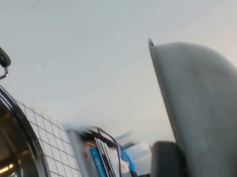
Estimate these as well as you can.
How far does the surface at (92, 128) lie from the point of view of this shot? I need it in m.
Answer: Roughly 1.246 m from the viewpoint.
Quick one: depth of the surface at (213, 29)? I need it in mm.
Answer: 899 mm from the camera.
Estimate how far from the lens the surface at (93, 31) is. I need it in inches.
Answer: About 30.9 in.
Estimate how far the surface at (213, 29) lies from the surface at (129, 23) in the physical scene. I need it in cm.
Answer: 21.1 cm or so.
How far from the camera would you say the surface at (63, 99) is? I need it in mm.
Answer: It's about 1019 mm away.
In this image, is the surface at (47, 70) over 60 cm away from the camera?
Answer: Yes.
